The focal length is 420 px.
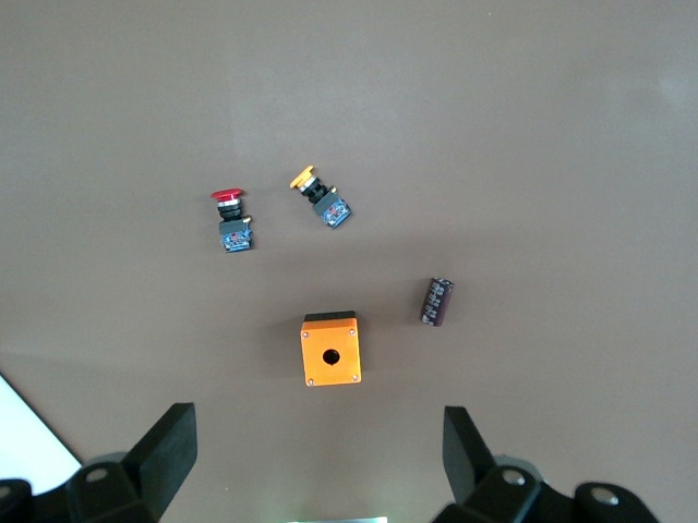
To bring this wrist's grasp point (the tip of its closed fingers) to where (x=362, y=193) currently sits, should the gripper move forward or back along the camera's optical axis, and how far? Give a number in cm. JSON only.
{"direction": "forward", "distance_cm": 39.3}

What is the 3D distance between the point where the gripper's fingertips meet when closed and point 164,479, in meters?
0.06

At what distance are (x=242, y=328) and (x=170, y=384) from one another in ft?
0.46

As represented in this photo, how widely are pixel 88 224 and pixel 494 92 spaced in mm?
558

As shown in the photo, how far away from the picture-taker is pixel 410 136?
542 millimetres

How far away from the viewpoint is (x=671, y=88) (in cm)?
53.5

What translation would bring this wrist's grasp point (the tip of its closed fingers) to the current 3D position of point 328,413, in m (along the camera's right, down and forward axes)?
(-0.023, 0.165, 0.465)

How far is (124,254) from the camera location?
22.39 inches

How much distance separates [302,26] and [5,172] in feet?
1.39

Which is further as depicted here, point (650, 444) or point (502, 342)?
point (650, 444)

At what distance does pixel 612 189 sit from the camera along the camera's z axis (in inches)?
22.14

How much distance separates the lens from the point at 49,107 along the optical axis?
1.722 feet

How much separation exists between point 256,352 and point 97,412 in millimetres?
259

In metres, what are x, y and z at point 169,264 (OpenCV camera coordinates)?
(-0.248, 0.001, 0.573)

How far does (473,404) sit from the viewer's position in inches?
24.83

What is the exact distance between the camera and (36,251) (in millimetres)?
565

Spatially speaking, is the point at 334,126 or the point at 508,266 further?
the point at 508,266

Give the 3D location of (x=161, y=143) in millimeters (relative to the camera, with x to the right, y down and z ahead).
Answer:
(-243, -154, 537)

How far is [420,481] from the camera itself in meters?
0.66

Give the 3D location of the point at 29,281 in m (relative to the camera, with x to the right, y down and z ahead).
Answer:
(-0.442, 0.025, 0.574)

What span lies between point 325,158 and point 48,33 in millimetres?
364

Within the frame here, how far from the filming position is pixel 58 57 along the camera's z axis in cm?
51.2

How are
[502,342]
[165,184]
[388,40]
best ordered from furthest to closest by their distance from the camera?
[502,342] > [165,184] > [388,40]

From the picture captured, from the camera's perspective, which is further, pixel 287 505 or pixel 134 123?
pixel 287 505

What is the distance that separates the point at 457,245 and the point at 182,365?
0.43m

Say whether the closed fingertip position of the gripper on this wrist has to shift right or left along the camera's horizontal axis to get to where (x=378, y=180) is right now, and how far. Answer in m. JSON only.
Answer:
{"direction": "right", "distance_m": 0.047}

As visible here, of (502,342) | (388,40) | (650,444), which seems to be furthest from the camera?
(650,444)
